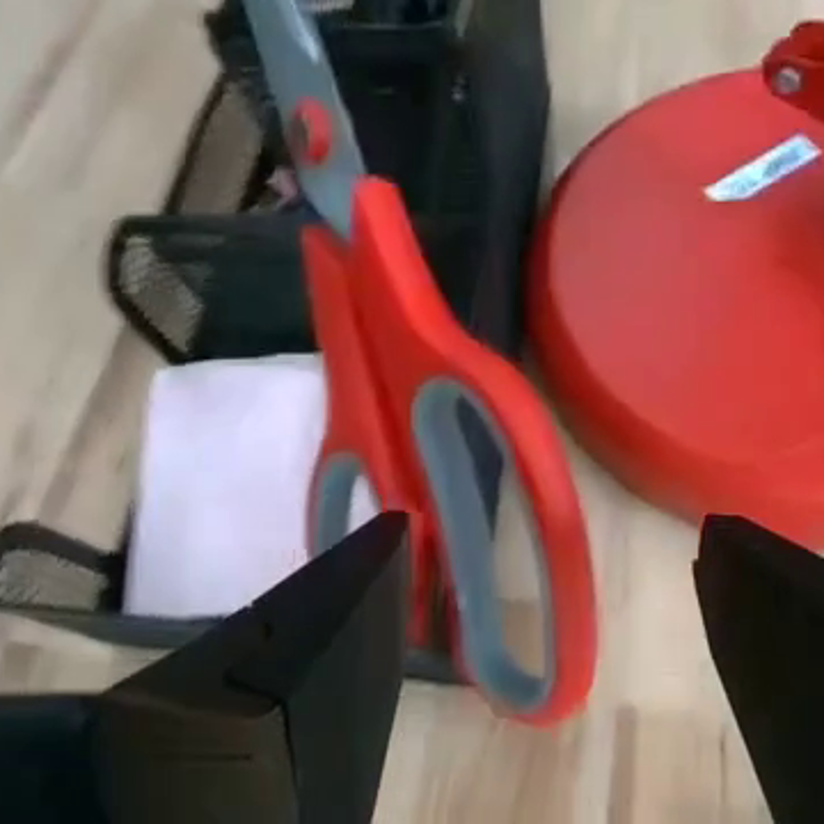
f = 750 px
Question: If a scanner read this picture from top to bottom, which of the blade seen at <287, 37> or the scissors seen at <410, 369> would get scanned first? Answer in JSON.
Answer: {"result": "the blade"}

Question: Scanning the photo bottom row first and moving up, which gets encountered later, the blade seen at <287, 37> or the scissors seen at <410, 369>? Answer in JSON.
Answer: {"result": "the blade"}

